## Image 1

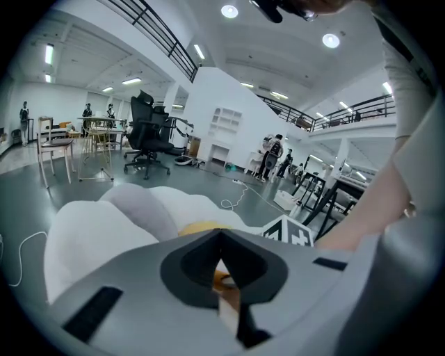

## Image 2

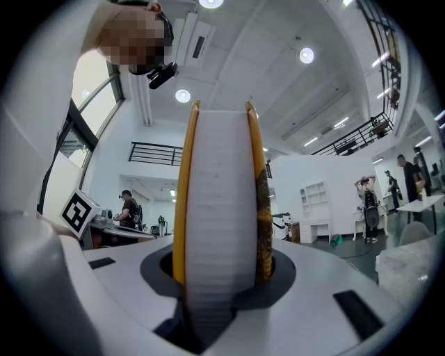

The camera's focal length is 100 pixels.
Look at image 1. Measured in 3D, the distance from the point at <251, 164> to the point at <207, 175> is 189cm.
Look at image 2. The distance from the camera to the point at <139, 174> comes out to 266cm.
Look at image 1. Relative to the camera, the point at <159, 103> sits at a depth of 501cm.
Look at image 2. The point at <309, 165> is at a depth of 306cm.
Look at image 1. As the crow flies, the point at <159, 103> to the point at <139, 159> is 608cm.
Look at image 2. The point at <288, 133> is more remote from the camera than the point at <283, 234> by 295cm.
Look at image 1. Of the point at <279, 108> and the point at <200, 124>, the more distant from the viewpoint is the point at <279, 108>.
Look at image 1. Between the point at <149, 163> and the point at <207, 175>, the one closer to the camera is the point at <149, 163>.
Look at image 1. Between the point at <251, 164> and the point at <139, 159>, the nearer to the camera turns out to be the point at <139, 159>.
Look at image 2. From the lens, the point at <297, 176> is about 348cm away.
